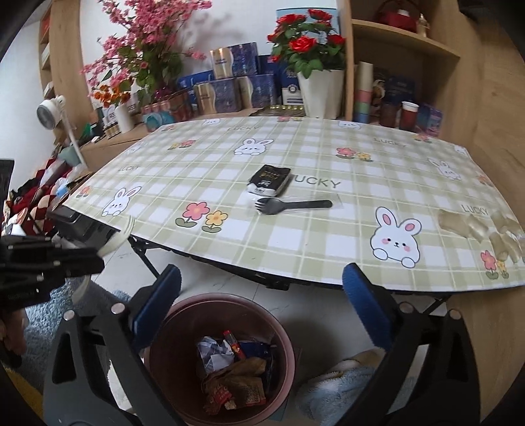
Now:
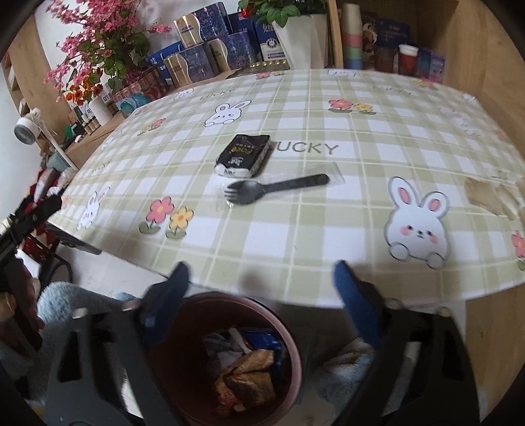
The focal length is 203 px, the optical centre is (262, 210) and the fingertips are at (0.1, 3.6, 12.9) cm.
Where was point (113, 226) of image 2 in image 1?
[146, 217]
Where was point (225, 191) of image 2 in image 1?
[256, 203]
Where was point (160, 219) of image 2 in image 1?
[196, 217]
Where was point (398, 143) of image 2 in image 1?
[386, 184]
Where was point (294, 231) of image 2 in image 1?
[305, 234]
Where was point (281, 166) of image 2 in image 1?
[297, 192]
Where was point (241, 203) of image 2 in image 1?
[267, 213]
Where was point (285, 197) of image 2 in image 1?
[300, 213]
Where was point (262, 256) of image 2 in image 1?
[282, 249]
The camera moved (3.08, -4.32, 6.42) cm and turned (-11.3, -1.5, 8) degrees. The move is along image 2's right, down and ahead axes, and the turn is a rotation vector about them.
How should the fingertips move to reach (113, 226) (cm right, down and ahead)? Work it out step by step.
Same point in image 1: (146, 217)
Lens distortion: too large to triangulate
Depth ≈ 22.9 cm
Right of the camera ≈ -21.1 cm
Down from the camera ≈ 2.2 cm
Offset = (right, down, depth) - fingertips = (-21.1, 2.2, 22.9) - (0.1, 3.6, 12.9) = (-21.2, -1.4, 10.0) cm
Between the fingers? no
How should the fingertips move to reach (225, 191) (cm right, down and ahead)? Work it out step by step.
Same point in image 1: (256, 203)
Lens distortion: small
Without the rotation = (256, 203) rotated by (11.3, 1.5, -8) degrees = (257, 163)
Parallax in x = 257 - 225 = 32 px
Pixels from centre = 257 - 262 = -5 px
Depth = (focal length * move right - pixels from centre * move ahead) / parallax = (203 * 3.08 - (-5) * 6.42) / 32 = (625.24 - (-32.1)) / 32 = 657.34 / 32 = 20.5 cm
Right of the camera = (x - centre x) * depth / focal length = (225 - 262) * 20.5 / 203 = -3.7 cm
Down from the camera = (y - centre y) * depth / focal length = (191 - 210) * 20.5 / 203 = -1.9 cm
Offset = (right, down, depth) - fingertips = (-3.7, -1.9, 20.5) - (0.1, 3.6, 12.9) = (-3.8, -5.5, 7.6) cm
Between the fingers? no
